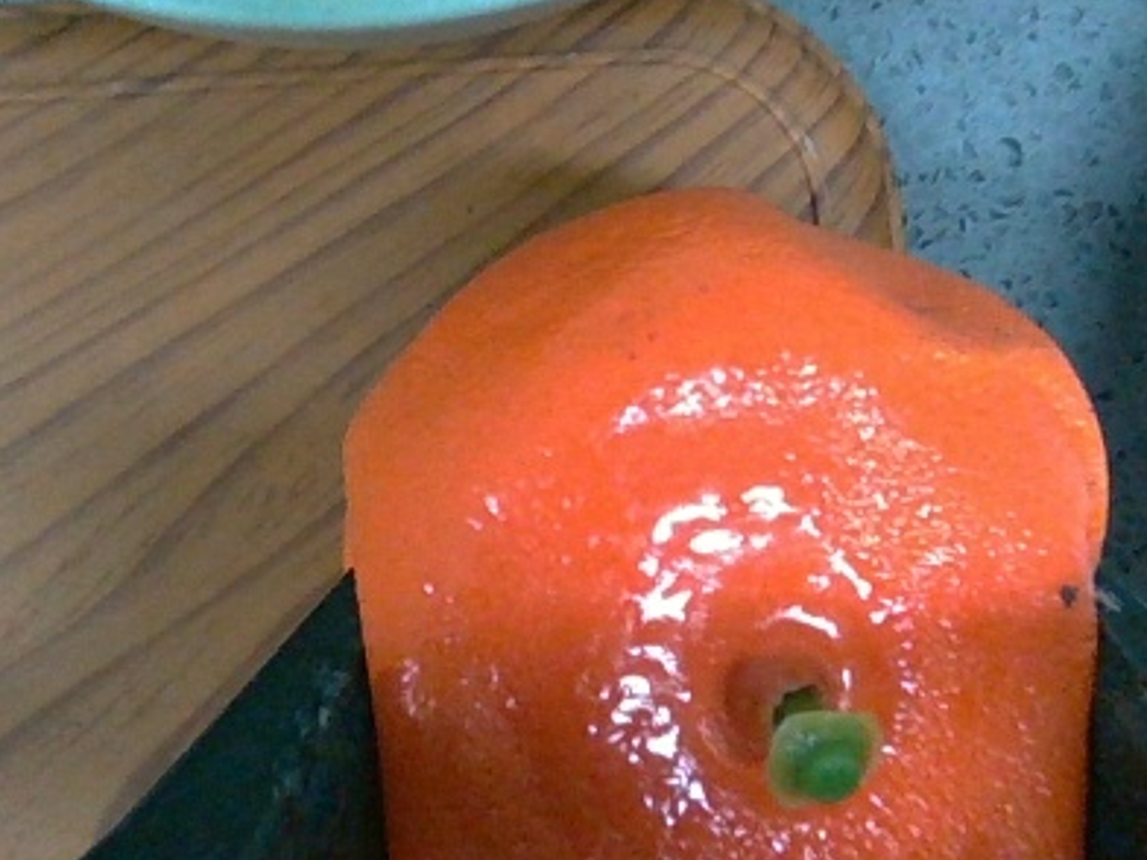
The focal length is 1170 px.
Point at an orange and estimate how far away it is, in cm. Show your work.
Position in the image: (730, 501)
Edges: (367, 623), (1092, 623)
Size in pixels = 1092 - 367 = 725 px
True size ≈ 5.2 cm
Depth = focal length × true size / size in pixels = 1170 × 5.2 / 725 = 8.4 cm
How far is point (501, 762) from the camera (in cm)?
7.8
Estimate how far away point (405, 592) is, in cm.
8.0
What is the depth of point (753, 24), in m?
0.149
